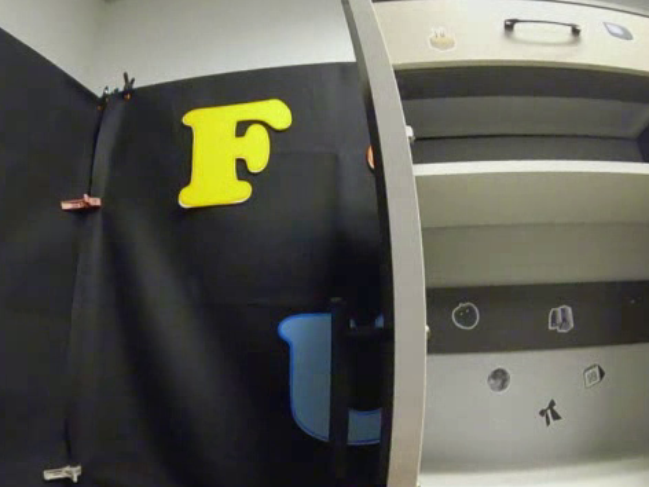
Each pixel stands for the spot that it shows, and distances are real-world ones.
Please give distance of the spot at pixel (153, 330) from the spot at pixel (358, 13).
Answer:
97.0 cm
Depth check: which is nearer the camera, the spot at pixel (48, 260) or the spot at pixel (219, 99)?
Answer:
the spot at pixel (48, 260)
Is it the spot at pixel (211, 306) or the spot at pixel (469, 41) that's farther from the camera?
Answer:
the spot at pixel (211, 306)
